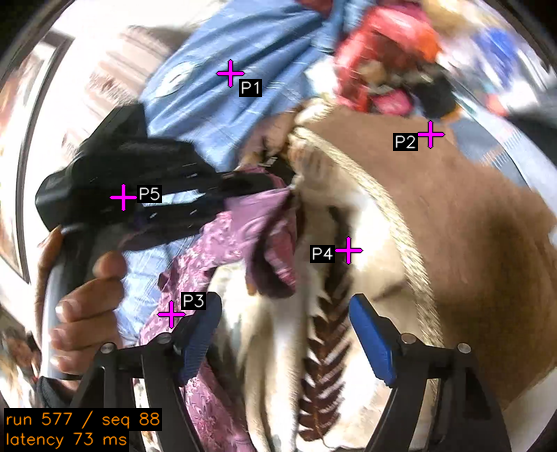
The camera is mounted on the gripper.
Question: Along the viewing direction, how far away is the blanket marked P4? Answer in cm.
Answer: 18.8 centimeters

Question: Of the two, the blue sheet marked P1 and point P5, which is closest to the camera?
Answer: point P5

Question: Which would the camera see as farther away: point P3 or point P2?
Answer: point P3

